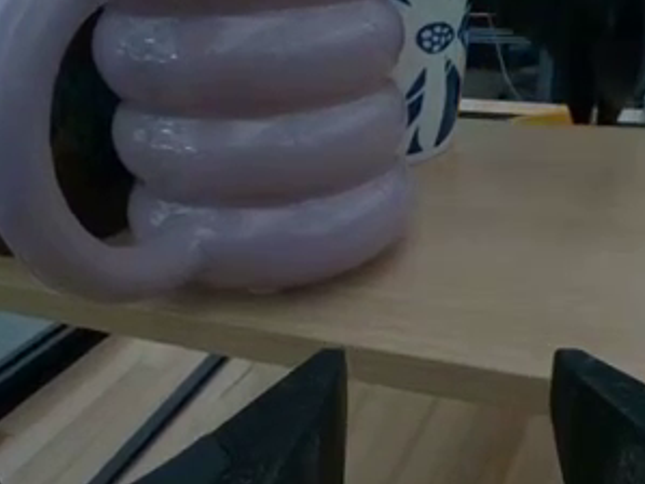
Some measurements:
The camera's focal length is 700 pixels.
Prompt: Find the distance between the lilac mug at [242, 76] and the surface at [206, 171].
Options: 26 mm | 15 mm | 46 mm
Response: 26 mm

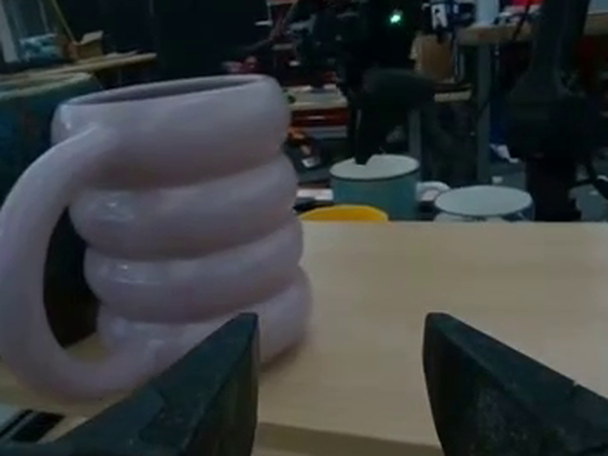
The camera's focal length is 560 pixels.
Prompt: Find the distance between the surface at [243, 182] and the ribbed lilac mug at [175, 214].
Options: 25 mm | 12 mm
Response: 25 mm

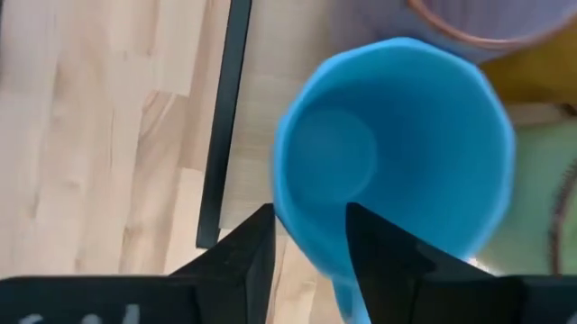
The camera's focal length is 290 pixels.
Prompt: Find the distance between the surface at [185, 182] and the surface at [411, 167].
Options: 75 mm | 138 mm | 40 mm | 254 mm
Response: 254 mm

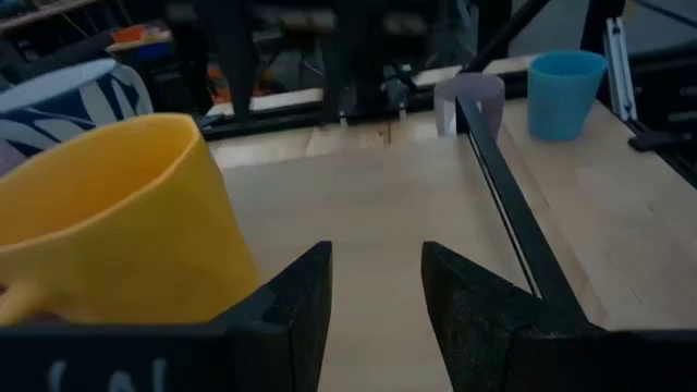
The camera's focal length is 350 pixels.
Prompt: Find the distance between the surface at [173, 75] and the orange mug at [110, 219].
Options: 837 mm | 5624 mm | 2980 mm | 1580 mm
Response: 2980 mm

